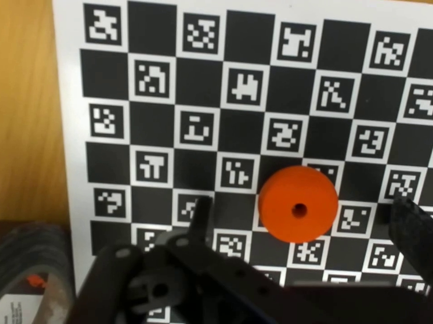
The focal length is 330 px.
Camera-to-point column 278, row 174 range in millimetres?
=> 148 mm
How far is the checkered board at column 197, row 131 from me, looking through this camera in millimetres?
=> 150 mm
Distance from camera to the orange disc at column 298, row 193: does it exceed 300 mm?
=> no
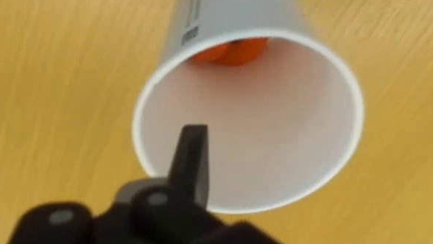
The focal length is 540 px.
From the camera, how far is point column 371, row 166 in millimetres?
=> 376 mm
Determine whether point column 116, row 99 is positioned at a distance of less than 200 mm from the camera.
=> no
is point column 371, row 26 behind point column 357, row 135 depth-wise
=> yes
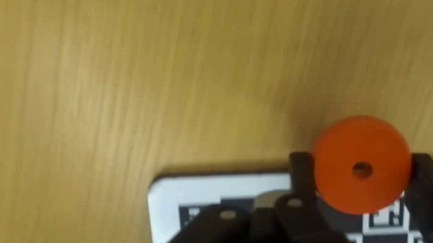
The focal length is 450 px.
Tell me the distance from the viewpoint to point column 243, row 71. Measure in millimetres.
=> 174 mm
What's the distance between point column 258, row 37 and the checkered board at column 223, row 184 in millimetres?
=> 61 mm
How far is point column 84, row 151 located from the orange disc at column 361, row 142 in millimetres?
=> 111 mm
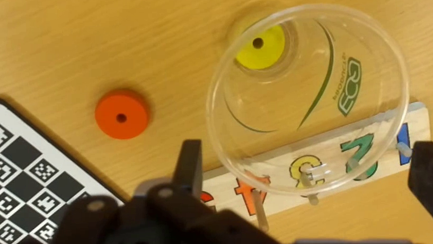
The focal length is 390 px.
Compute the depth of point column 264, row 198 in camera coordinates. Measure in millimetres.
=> 322 mm
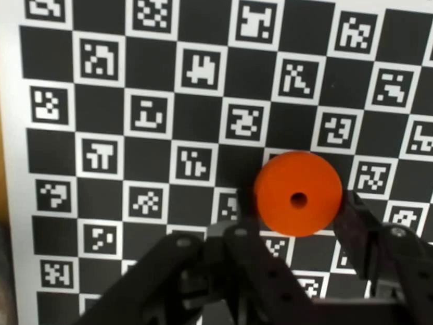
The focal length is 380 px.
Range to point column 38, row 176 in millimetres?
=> 166 mm
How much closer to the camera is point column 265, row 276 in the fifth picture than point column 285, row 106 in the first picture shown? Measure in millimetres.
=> 50 mm
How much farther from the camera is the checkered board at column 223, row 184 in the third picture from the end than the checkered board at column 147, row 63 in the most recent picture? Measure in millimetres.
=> 34 mm
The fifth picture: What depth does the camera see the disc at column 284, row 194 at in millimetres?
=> 155 mm
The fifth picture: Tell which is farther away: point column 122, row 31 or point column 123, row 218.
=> point column 123, row 218
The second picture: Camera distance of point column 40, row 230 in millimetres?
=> 107 mm
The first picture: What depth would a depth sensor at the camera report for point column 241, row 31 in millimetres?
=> 136 mm
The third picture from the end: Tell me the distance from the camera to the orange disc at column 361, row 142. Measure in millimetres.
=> 151 mm
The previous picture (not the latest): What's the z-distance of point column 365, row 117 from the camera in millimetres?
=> 302 mm
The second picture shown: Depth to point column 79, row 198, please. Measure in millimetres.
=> 379 mm
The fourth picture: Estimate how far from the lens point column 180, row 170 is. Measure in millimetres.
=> 131 mm
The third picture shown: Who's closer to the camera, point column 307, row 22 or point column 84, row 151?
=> point column 307, row 22
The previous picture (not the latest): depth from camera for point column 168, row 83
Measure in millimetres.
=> 278 mm
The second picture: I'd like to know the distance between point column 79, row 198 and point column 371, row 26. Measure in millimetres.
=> 224 mm
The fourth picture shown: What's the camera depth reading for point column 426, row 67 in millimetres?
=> 288 mm
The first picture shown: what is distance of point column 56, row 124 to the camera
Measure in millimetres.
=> 160 mm
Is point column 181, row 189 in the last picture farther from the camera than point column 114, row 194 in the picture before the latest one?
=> no
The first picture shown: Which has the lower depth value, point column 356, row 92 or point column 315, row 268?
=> point column 356, row 92
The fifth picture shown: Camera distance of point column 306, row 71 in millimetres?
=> 154 mm
